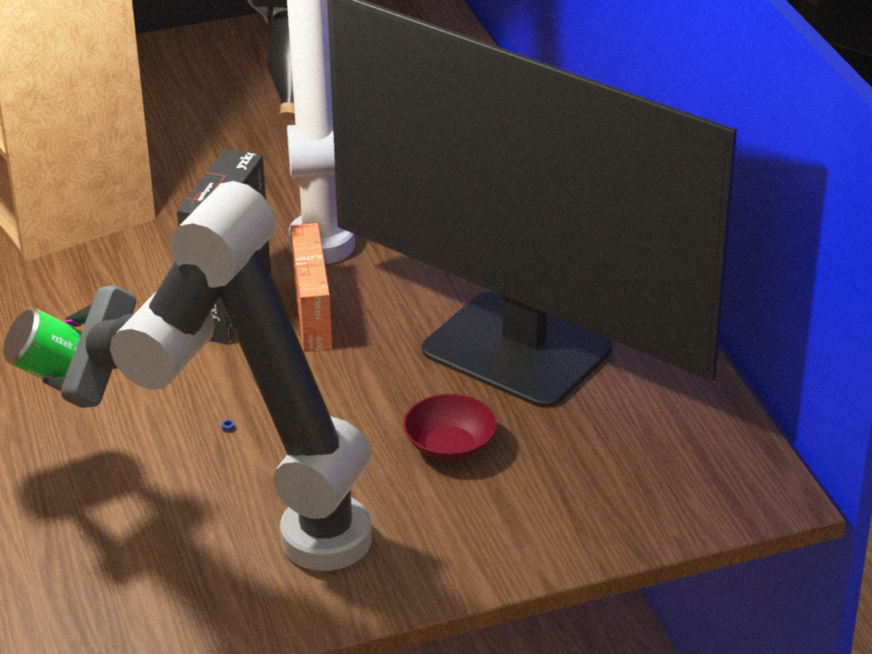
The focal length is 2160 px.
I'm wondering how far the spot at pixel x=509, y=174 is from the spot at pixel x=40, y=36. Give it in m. 0.68
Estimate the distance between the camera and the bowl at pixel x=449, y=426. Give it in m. 2.79
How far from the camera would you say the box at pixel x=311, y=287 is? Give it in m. 2.89
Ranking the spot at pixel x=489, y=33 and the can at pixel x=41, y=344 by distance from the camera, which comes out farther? spot at pixel x=489, y=33
